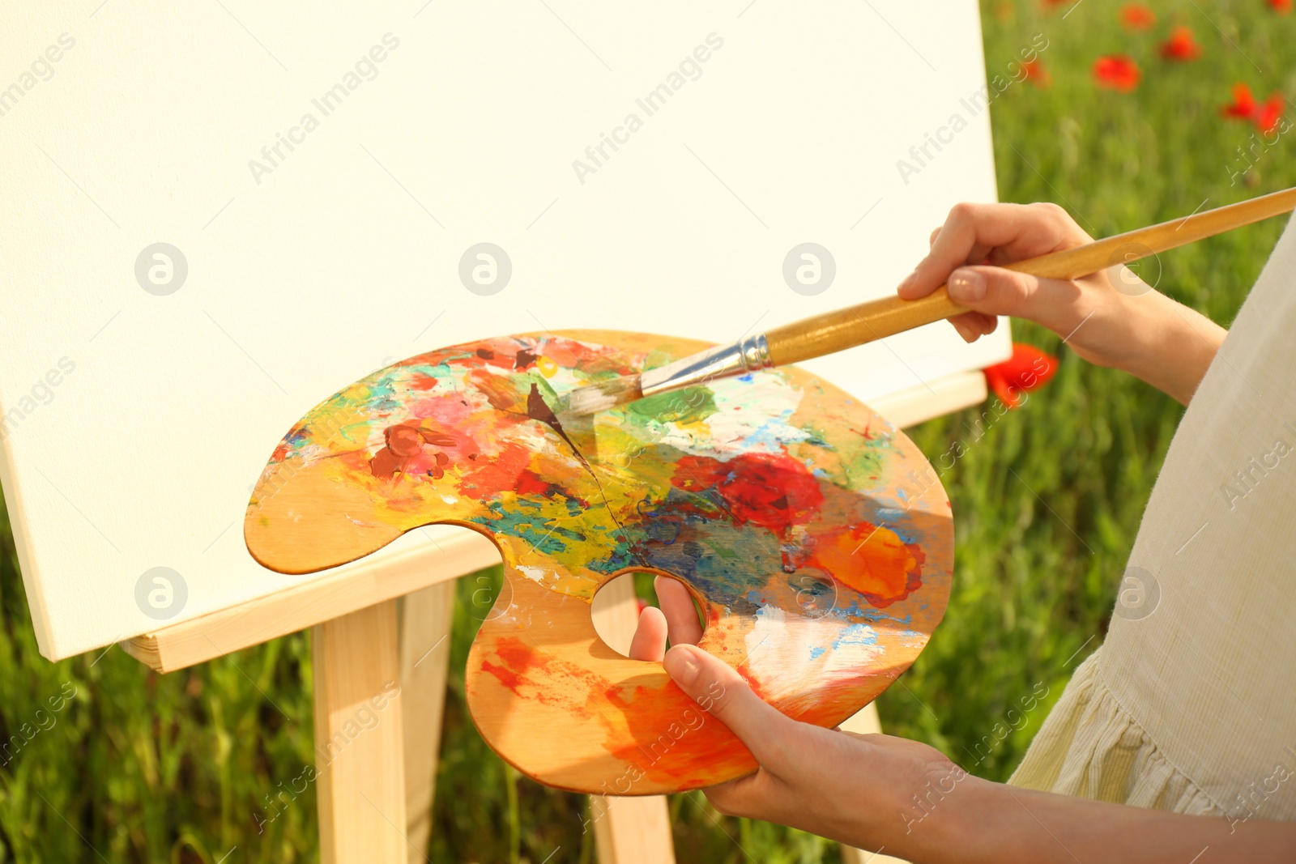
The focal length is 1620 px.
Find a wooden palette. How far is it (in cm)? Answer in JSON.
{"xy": [612, 507], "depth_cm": 84.8}
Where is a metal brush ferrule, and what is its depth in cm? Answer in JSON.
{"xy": [708, 365], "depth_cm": 83.2}
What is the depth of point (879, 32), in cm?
112.7
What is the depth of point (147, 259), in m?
0.847
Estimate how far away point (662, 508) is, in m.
0.851
